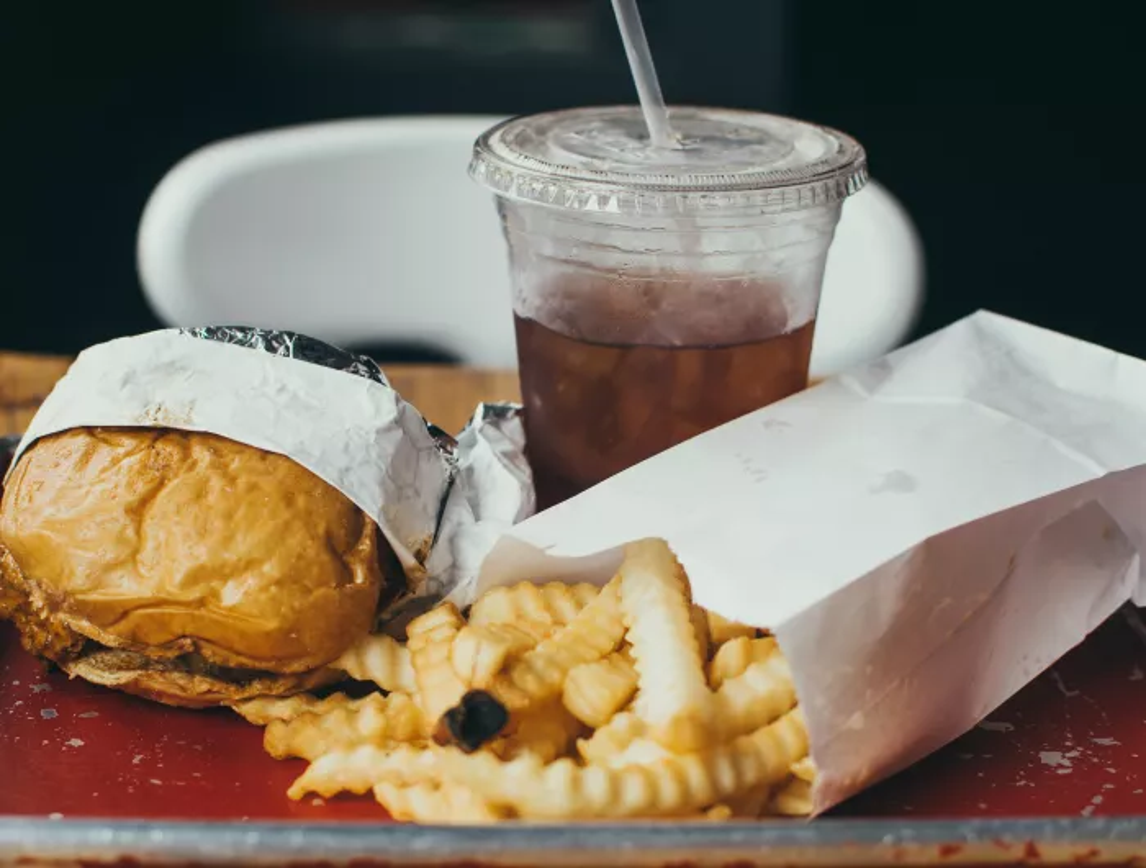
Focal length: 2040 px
Estimate the plastic cup's real width, not how big it looks in the image.
A: 28.7 cm
B: 6.2 cm
C: 17.2 cm
D: 10.3 cm
Answer: D
The crinkle-cut fry at pixel (632, 782) is how far from the camera?
A: 19.1 cm
B: 41.2 cm
Answer: B
length the clear plastic lid please
A: 4.7 cm
B: 10.1 cm
Answer: B
what is distance of the clear plastic lid to the camera
A: 106.7 cm
B: 24.0 cm
C: 50.6 cm
Answer: C
